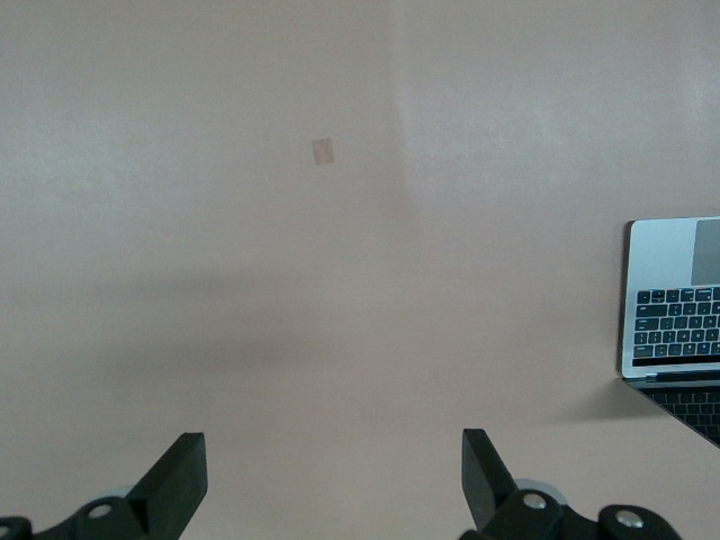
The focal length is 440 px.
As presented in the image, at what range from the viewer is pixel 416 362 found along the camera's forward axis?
22.56 inches

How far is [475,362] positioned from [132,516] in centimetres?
51.7

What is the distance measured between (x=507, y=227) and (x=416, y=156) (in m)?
0.144

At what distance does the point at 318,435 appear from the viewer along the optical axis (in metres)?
0.590

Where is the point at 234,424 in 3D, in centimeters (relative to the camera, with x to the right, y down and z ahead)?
(-17.4, 20.2, 58.5)

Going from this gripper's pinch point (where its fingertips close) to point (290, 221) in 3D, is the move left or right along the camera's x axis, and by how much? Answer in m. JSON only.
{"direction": "left", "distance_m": 0.079}

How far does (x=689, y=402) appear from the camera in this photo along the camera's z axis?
0.519m

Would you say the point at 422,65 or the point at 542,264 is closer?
the point at 422,65

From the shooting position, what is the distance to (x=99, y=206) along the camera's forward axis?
1.742 feet

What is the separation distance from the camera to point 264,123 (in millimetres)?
516

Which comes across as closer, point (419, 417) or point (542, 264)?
point (542, 264)

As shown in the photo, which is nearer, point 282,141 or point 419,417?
point 282,141

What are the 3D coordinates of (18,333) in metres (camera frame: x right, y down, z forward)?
(-0.446, 0.076, 0.559)

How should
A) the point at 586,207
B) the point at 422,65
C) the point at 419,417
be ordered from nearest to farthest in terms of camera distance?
the point at 422,65
the point at 586,207
the point at 419,417

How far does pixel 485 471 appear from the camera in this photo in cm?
11.9

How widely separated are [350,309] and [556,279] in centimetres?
26.6

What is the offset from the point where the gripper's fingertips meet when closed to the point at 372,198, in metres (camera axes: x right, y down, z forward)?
(0.022, -0.156, 0.369)

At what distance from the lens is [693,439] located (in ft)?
1.964

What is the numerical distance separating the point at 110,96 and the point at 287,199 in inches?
9.35

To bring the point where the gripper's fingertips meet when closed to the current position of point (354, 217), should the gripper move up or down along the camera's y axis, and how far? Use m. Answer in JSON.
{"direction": "up", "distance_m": 0.133}

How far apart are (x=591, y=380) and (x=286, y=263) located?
433mm

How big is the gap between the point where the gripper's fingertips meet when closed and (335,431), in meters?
0.451

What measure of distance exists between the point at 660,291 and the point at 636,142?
0.635 ft

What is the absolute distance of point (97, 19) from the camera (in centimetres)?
49.3

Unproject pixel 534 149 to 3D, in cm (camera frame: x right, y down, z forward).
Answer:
(20.7, -15.2, 52.5)

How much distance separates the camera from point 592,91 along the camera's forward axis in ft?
1.685

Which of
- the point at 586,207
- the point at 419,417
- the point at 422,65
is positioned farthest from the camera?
the point at 419,417
